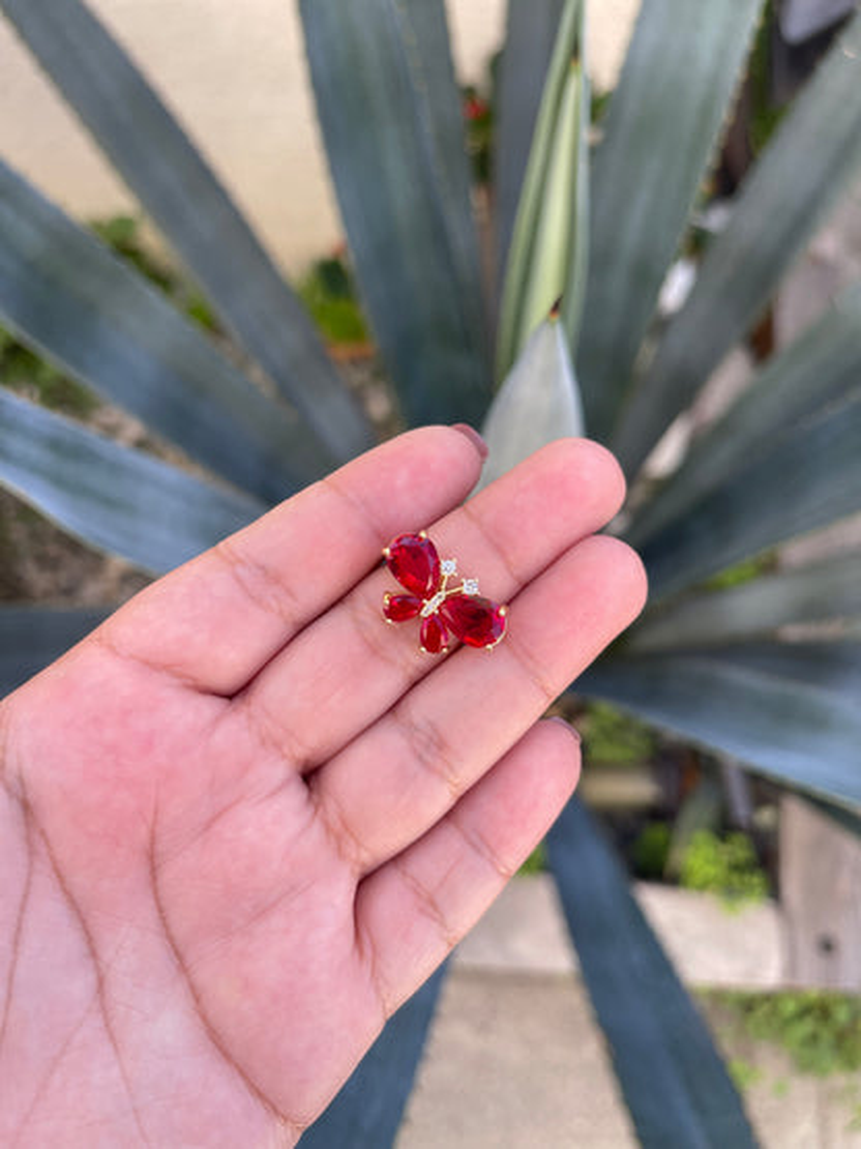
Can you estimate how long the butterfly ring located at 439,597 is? That's around 23 mm.
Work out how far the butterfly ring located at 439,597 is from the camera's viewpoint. About 218 mm from the camera.
